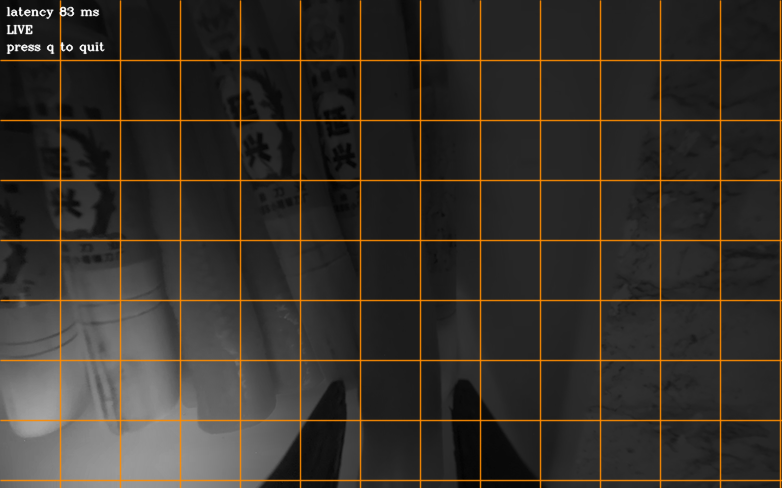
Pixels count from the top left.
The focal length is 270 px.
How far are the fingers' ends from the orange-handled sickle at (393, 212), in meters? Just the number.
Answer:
0.061
